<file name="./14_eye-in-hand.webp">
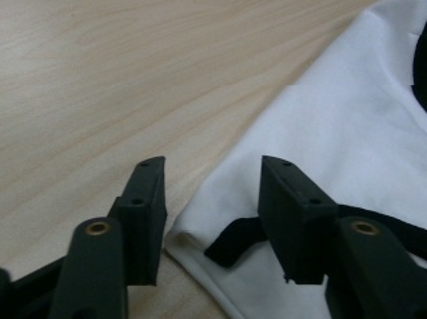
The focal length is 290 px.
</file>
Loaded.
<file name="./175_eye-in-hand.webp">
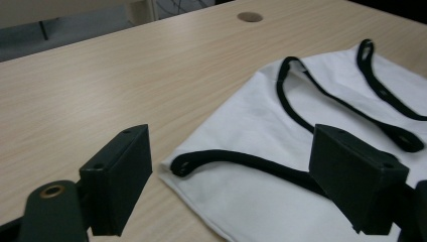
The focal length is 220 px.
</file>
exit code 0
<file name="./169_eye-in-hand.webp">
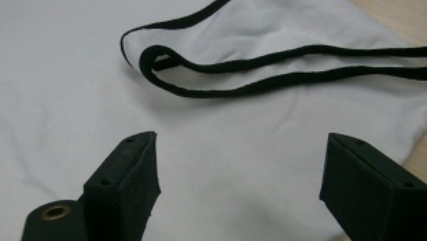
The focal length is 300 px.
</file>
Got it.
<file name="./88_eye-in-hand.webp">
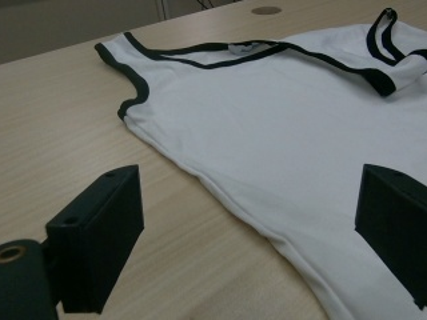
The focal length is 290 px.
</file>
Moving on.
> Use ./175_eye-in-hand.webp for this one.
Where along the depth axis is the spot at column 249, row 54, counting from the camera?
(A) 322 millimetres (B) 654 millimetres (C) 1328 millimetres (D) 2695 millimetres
(A) 322 millimetres
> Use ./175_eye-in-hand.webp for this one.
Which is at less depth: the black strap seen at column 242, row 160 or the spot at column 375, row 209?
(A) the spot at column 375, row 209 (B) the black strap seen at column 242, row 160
(A) the spot at column 375, row 209
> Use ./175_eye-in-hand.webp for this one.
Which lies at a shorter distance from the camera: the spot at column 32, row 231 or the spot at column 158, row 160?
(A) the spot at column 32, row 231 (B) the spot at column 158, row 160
(A) the spot at column 32, row 231
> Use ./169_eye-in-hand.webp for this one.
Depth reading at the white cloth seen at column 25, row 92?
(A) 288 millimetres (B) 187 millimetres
(B) 187 millimetres
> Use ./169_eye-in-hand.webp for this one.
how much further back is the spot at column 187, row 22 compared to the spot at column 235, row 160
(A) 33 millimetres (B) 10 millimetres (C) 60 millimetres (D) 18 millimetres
(C) 60 millimetres
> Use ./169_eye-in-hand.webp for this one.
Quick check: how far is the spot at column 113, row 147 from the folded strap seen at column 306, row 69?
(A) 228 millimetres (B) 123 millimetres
(B) 123 millimetres
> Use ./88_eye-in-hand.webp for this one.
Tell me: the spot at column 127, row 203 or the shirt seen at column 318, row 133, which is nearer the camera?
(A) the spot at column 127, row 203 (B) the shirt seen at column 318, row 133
(A) the spot at column 127, row 203
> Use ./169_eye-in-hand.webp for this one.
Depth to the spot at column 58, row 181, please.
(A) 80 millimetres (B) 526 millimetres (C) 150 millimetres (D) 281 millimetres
(C) 150 millimetres
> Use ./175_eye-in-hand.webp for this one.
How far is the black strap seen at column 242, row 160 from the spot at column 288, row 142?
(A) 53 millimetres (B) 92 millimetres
(A) 53 millimetres
